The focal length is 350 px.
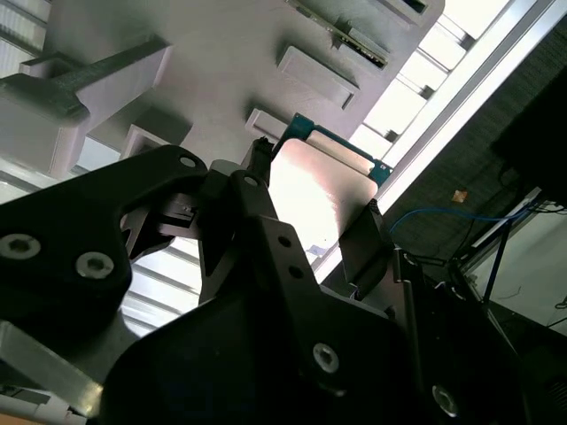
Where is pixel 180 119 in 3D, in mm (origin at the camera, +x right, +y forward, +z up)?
(-76, 261, 69)

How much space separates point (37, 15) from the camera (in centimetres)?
23.1

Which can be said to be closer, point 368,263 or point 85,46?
point 368,263

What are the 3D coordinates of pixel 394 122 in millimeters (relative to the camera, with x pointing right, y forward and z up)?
(86, 267, 68)

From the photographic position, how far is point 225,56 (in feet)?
0.776

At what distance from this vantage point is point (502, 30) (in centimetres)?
23.1

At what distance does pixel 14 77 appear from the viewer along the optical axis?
12.1 centimetres

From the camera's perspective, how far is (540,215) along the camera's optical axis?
1088 mm

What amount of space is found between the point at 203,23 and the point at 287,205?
15.2 centimetres

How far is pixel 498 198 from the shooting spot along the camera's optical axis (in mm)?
1164

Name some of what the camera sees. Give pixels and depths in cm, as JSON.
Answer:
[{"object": "grey fixture", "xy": [222, 62], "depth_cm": 23.9}, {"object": "cpu", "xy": [314, 189], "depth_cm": 14.8}]

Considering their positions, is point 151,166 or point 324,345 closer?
point 324,345

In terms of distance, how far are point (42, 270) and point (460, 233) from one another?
4.485 ft

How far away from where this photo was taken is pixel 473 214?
3.957 feet

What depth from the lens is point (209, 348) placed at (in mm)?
64

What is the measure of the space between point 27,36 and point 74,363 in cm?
27.0

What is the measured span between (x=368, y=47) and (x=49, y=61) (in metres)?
0.203
